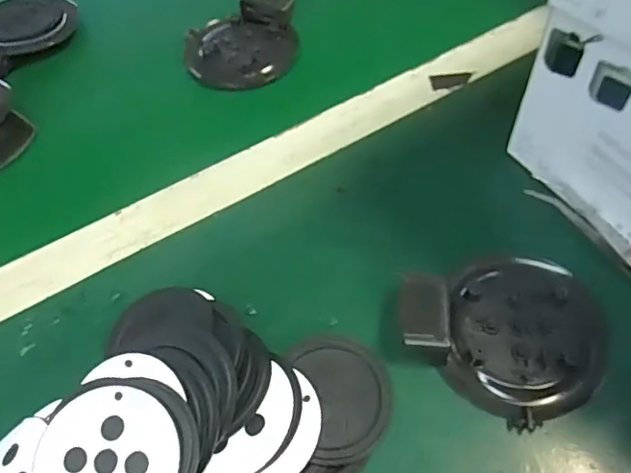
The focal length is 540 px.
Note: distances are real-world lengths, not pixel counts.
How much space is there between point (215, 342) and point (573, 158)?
0.726 feet

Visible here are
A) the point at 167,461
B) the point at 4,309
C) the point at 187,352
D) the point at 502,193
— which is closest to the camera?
the point at 167,461

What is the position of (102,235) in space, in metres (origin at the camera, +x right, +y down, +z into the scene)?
(-0.132, 0.000, 0.335)

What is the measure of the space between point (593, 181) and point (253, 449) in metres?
0.232

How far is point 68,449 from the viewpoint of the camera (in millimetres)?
231

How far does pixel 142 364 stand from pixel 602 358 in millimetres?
225

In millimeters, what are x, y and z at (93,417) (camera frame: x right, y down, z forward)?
(-97, 79, 235)

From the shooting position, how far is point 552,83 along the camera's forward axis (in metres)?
0.296

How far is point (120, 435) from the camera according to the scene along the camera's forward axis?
0.231 metres

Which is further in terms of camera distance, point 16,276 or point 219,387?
point 16,276

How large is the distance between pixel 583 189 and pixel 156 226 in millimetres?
255

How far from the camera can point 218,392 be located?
0.248 m

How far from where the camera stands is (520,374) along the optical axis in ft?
0.888

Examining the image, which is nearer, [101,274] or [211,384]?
[211,384]

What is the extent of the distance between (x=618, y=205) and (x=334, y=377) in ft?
0.592

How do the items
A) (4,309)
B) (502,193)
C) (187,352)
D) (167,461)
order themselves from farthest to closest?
(502,193) > (4,309) > (187,352) > (167,461)

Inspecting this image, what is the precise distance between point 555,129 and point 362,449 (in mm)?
206

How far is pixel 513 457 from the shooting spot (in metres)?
0.252

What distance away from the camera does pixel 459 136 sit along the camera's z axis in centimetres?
36.7

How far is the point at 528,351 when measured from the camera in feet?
0.904

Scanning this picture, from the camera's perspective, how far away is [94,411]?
0.236 metres

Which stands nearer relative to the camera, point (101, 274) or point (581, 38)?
point (581, 38)

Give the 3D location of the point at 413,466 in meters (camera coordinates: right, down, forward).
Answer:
(0.045, 0.107, 0.251)
